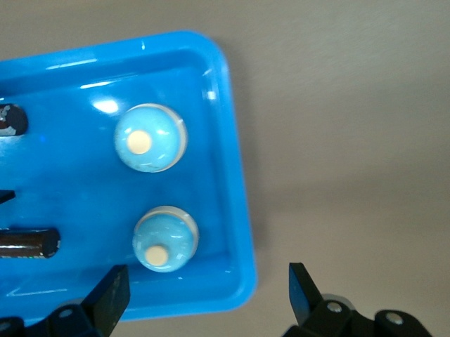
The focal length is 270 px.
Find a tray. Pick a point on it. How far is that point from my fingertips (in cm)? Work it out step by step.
Where the fingertips would meet: at (208, 268), depth ≈ 16.4 cm
Tray: at (66, 173), depth ≈ 27.6 cm
Ahead = object depth − fingertip depth = 27.6 − 16.4 = 11.2 cm
Right of the fingertips ≈ -15.3 cm
Down from the fingertips ≈ -5.6 cm
Straight-line distance = √(ahead² + right² + down²) = √(11.2² + (-15.3)² + (-5.6)²) = 19.8 cm
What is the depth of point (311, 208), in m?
0.278
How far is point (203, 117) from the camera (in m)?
0.258
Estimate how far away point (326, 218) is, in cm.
28.0
